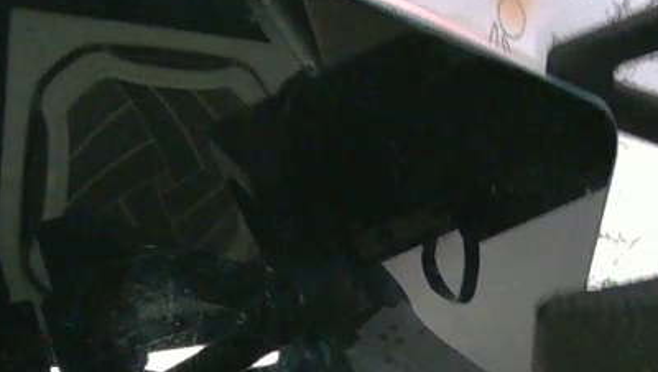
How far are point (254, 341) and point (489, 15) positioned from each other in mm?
90

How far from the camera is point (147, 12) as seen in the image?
0.094m

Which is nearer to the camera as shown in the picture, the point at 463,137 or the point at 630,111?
the point at 463,137

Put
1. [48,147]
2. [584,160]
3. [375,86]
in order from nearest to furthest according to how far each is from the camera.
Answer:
[48,147] < [375,86] < [584,160]

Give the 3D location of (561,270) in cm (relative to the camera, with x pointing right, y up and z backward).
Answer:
(4.9, -1.8, -14.7)

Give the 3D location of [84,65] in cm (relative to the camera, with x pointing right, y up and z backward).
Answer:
(-3.0, 1.5, -8.9)

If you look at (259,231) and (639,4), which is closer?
(259,231)

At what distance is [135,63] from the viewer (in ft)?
0.306

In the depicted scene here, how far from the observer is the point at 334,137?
4.49 inches

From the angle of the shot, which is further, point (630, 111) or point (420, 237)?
point (630, 111)

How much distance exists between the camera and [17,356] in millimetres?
86

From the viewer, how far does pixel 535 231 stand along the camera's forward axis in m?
0.143

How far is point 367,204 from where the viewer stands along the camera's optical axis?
11.9 centimetres

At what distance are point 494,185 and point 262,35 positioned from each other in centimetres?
5.6

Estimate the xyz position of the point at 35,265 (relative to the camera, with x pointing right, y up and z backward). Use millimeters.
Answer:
(-36, -10, -87)

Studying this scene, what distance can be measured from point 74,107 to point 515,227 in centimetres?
8.7

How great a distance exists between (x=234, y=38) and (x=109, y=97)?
0.066 feet

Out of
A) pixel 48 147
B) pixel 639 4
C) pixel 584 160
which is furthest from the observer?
pixel 639 4

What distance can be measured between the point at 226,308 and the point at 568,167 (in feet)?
0.267

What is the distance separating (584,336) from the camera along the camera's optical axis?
9.0 centimetres

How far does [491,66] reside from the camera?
0.133m

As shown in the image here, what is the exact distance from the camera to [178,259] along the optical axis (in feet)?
0.323

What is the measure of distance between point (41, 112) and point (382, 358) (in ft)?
0.224
